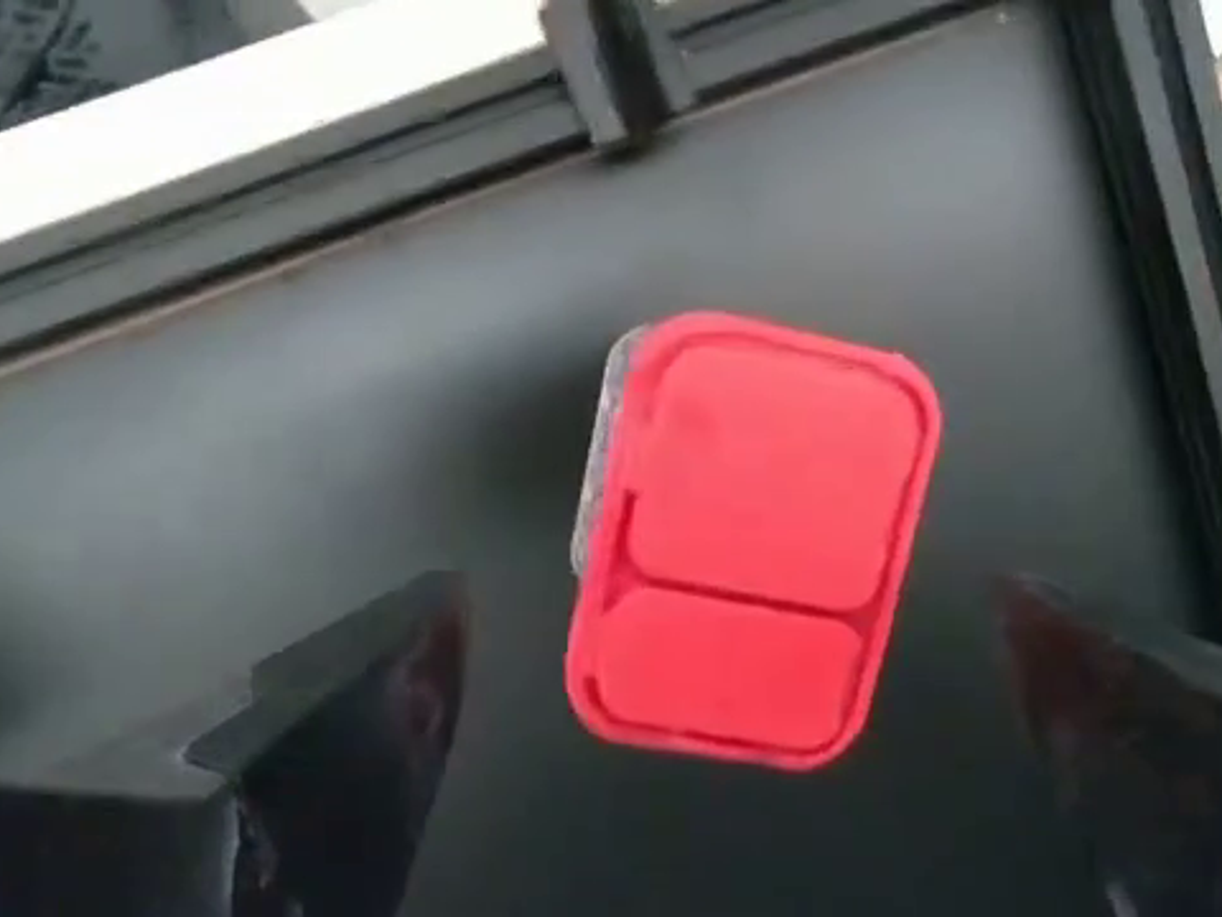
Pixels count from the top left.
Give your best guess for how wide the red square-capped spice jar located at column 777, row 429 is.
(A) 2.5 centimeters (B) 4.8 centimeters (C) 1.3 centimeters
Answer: (B)
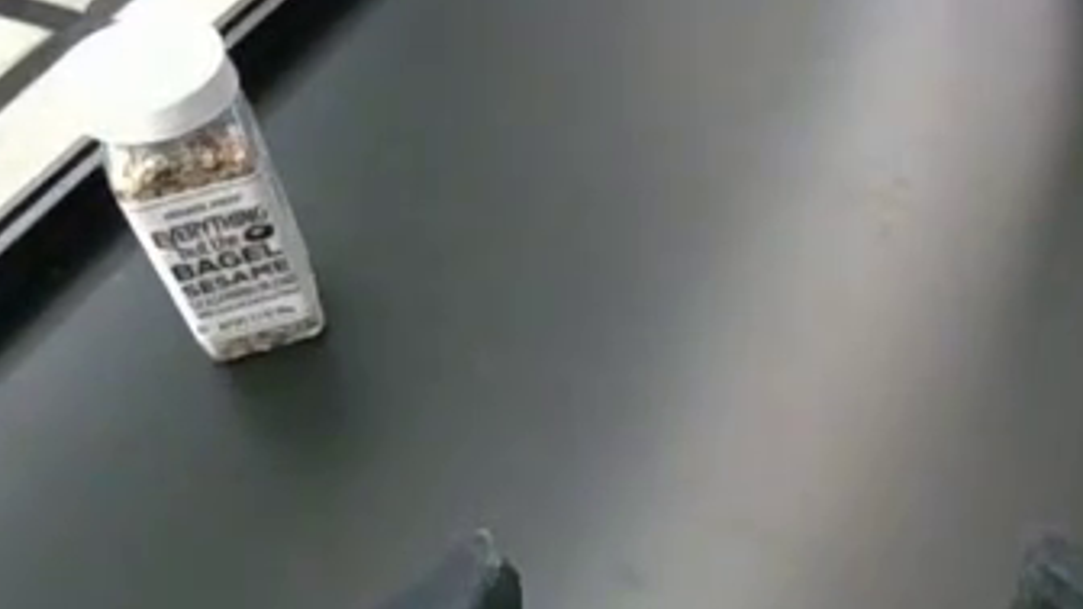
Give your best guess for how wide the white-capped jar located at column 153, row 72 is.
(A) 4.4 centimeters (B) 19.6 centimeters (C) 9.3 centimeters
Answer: (A)
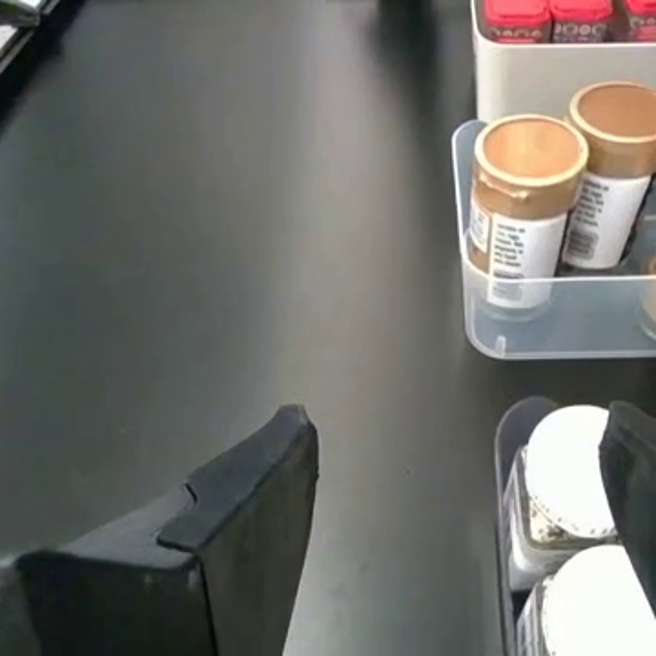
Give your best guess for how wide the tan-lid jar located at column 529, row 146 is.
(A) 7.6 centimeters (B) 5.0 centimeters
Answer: (B)
